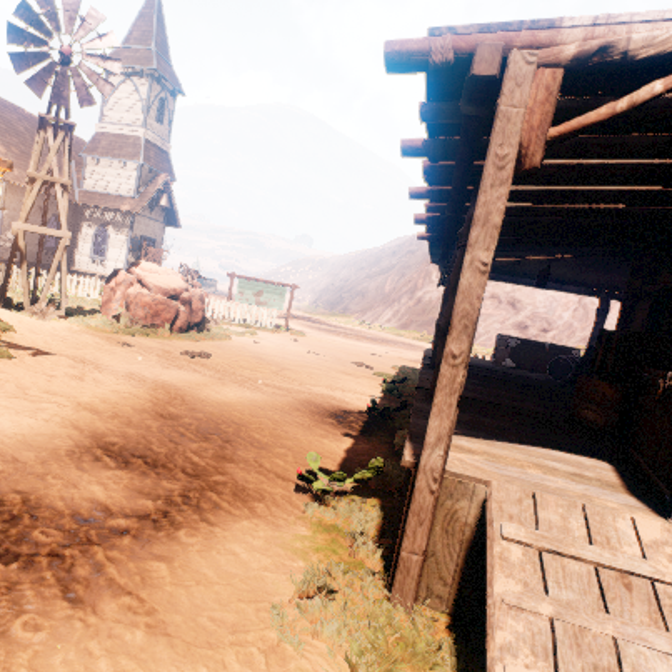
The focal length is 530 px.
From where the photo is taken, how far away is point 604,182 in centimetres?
631

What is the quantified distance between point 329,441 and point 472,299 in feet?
14.7

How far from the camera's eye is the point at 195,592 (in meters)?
3.20

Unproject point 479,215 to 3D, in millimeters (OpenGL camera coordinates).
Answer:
(835, 713, -3327)

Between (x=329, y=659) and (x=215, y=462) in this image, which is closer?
(x=329, y=659)

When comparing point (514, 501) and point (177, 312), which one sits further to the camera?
point (177, 312)

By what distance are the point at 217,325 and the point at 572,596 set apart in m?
19.5

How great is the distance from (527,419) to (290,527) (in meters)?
3.31

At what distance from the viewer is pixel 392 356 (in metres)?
23.5

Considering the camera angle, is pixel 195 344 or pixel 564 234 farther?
pixel 195 344

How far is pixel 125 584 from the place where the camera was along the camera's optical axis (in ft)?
10.2

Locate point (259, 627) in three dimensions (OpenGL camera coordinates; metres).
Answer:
(-0.45, -1.69, -3.00)

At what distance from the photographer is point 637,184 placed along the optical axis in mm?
6262

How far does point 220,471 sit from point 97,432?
1561mm

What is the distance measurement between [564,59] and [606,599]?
2.93 metres

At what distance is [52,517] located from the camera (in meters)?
3.68

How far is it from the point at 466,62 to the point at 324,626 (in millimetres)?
3506

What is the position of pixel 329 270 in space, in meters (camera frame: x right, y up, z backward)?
(-1.36, 9.32, -77.75)

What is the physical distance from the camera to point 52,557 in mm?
3184

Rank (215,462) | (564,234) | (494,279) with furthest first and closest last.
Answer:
(494,279) → (564,234) → (215,462)

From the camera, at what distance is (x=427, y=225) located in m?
10.2

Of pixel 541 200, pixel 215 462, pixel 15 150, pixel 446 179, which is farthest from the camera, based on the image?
pixel 15 150

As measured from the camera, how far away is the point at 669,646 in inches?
105
